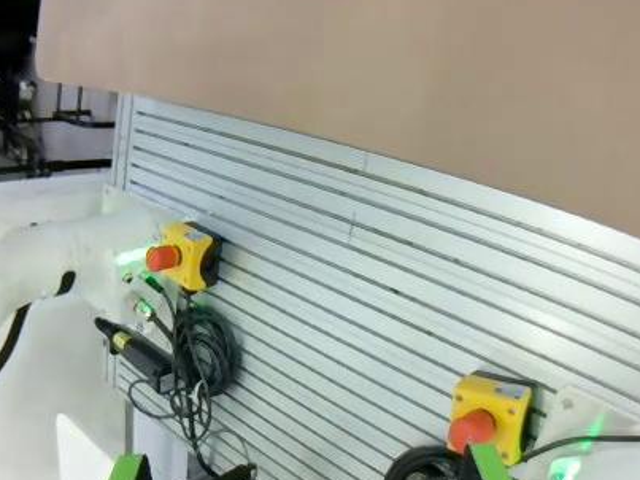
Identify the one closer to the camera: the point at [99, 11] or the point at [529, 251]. Should be the point at [529, 251].
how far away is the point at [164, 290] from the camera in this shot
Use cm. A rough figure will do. I'd say 88cm.
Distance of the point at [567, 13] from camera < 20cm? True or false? False
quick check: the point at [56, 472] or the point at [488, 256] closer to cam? The nearer one is the point at [488, 256].
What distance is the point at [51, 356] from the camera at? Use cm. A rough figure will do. About 193cm from the camera.
